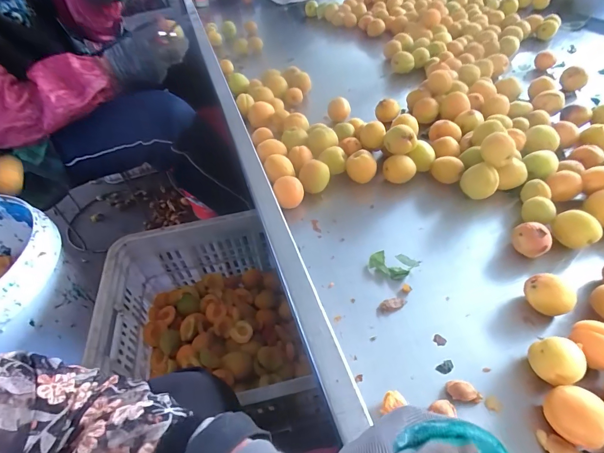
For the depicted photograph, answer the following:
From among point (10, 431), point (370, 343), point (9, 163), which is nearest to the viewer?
point (10, 431)

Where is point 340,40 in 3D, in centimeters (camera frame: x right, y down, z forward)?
(11.9, -57.8, 104.1)

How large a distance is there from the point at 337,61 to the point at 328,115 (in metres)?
0.598

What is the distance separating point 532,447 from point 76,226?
1170 mm

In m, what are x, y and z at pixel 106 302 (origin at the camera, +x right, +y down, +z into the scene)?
(-0.329, 0.129, 0.566)

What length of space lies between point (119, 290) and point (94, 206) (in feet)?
2.007

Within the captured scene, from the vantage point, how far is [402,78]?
77.3 centimetres

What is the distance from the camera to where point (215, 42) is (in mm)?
961

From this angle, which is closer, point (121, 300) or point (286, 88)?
point (121, 300)

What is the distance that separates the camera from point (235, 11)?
1168 mm

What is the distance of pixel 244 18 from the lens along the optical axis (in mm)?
1184

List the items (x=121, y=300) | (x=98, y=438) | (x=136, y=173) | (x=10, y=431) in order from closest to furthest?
(x=10, y=431), (x=98, y=438), (x=121, y=300), (x=136, y=173)

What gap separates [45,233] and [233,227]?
0.319 m

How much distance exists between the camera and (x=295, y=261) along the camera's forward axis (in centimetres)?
35.6

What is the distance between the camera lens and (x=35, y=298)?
1.771ft

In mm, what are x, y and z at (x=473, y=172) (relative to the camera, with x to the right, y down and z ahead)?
(237, -75, 464)

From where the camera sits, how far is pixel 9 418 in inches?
7.34

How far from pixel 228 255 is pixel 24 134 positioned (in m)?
0.406

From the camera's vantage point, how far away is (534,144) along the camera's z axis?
0.516 m

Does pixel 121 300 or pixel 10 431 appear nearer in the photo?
pixel 10 431

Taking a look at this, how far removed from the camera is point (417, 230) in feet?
1.468

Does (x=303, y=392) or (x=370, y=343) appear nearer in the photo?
(x=370, y=343)

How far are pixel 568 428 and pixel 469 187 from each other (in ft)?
0.970
